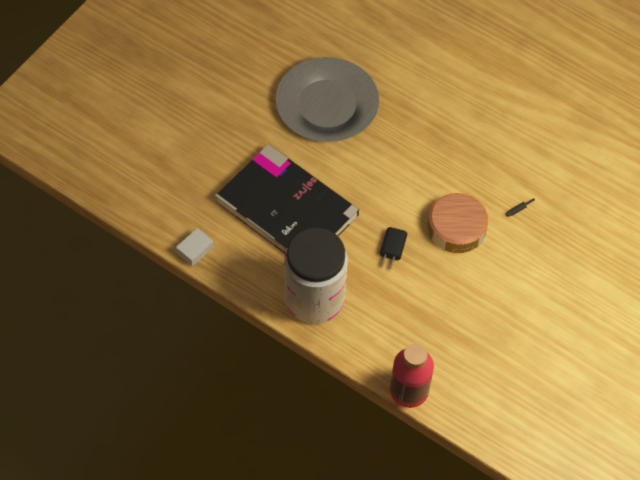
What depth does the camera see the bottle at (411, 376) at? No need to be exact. 1.9 meters.
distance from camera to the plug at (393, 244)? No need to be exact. 2.1 meters.
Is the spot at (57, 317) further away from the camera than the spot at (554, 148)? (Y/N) Y.
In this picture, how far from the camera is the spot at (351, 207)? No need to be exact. 2.1 meters.
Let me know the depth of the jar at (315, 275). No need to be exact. 2.0 meters.
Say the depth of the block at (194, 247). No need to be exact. 2.1 meters.
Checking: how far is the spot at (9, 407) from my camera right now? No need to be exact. 2.8 meters.
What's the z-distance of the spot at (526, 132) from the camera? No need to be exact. 2.2 meters.
